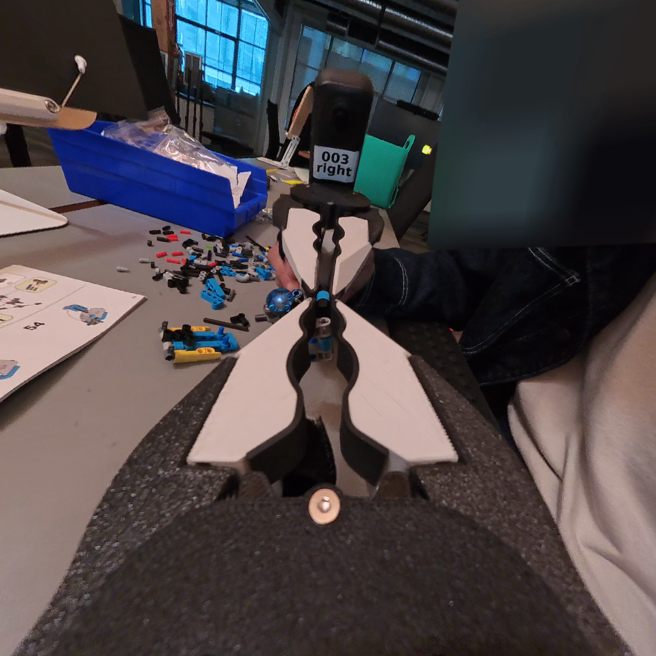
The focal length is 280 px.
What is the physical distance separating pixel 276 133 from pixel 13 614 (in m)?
3.572

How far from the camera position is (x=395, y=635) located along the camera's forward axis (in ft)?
0.124

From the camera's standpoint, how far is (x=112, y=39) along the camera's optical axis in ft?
1.177

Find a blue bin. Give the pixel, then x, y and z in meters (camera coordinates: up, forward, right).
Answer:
(152, 177), at (0.237, 0.434, -0.276)

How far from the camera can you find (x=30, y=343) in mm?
207

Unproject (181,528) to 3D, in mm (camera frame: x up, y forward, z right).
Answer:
(-35, 49, -26)

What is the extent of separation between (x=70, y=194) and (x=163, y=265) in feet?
0.863

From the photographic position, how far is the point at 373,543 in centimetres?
4.7

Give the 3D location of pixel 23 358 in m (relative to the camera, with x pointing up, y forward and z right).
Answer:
(-0.021, 0.194, -0.215)

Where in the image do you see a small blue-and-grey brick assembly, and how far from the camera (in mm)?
(322, 340), 144 mm

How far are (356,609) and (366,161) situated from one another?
144.0 centimetres

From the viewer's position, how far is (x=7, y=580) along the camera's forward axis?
0.397ft

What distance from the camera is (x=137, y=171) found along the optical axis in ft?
1.414

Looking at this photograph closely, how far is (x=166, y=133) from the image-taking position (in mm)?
504

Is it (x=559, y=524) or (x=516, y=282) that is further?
(x=516, y=282)

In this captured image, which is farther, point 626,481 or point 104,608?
point 626,481

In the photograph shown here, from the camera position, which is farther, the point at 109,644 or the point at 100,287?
the point at 100,287

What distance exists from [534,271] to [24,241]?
0.567 meters

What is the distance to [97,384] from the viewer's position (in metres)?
0.206

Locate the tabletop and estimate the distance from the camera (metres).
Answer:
(89, 408), 0.190 metres
